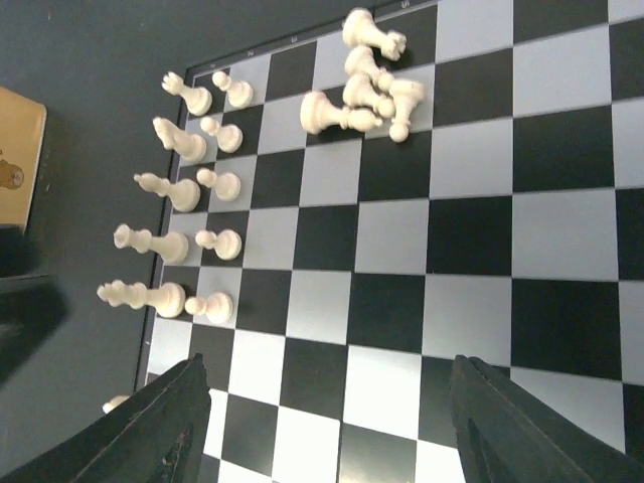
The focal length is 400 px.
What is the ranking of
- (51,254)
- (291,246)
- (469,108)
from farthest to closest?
1. (51,254)
2. (291,246)
3. (469,108)

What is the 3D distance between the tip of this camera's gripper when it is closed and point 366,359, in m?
0.072

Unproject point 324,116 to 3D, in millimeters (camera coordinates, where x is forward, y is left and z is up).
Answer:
(183, -3, 59)

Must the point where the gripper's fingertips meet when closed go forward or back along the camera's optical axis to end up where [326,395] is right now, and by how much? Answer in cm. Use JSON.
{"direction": "forward", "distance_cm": 7.4}

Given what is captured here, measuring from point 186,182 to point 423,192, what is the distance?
139mm

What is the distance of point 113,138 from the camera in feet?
1.070

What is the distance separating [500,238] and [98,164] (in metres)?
0.320

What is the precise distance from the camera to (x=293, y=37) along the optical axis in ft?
0.730

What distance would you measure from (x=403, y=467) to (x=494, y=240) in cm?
9.3

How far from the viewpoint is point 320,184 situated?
0.629ft

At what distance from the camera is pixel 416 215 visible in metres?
0.165

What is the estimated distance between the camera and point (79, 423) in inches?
10.82

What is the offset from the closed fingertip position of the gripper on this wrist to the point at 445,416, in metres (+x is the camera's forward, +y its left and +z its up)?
(0.049, -0.044, -0.031)

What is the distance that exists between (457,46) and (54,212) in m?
0.354

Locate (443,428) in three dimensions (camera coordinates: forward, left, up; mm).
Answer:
(144, -46, -68)

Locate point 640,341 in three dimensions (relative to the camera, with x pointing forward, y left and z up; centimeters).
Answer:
(12.1, -10.0, -3.1)

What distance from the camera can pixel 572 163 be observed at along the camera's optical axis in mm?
139

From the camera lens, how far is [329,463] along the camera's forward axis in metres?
0.163

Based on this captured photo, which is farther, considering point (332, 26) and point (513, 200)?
point (332, 26)

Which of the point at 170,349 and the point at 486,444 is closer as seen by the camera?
the point at 486,444

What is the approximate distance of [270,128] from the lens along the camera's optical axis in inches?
8.51

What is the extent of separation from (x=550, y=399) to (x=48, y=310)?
160mm

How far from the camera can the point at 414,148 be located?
0.171m

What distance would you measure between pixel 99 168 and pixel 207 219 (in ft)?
0.542

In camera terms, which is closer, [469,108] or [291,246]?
[469,108]

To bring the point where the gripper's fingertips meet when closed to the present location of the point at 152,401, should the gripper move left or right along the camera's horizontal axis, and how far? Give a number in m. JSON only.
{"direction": "left", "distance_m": 0.032}

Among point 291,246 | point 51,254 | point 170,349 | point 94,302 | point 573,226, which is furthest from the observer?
point 51,254
